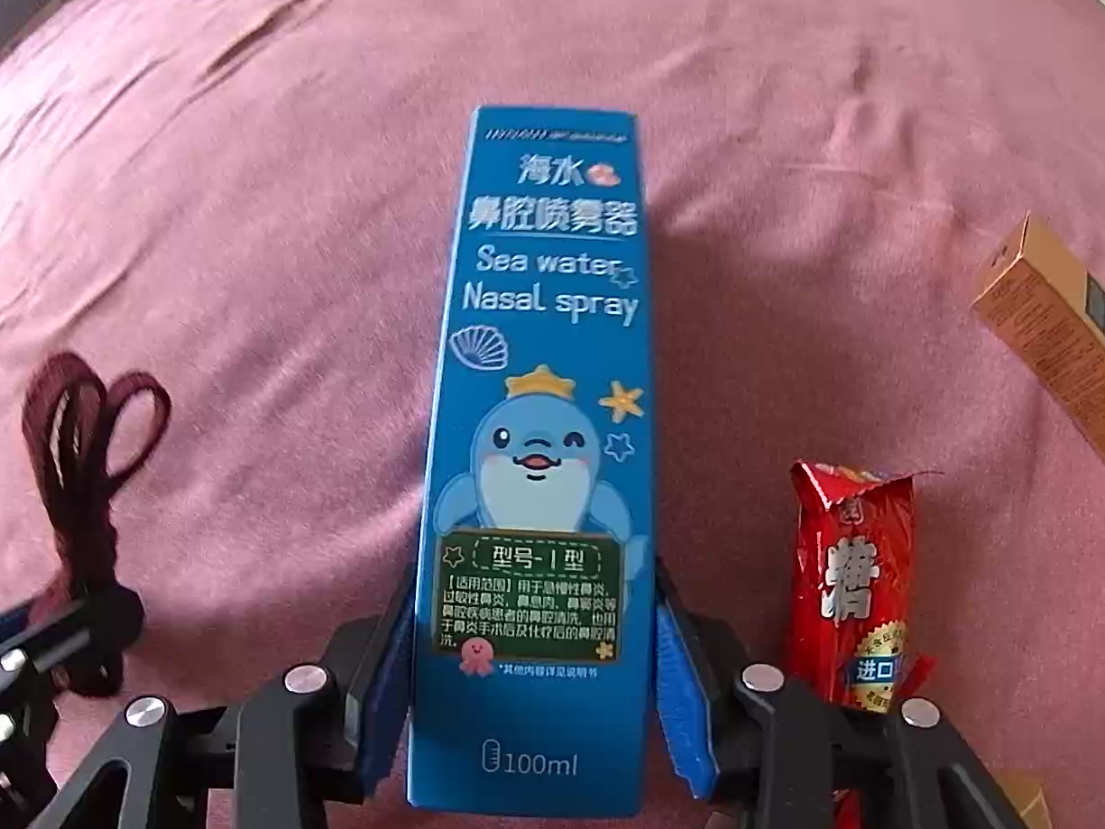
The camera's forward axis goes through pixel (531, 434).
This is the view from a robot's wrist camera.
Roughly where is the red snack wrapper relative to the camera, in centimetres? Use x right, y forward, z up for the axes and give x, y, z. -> 7.7, 11.2, -4.9
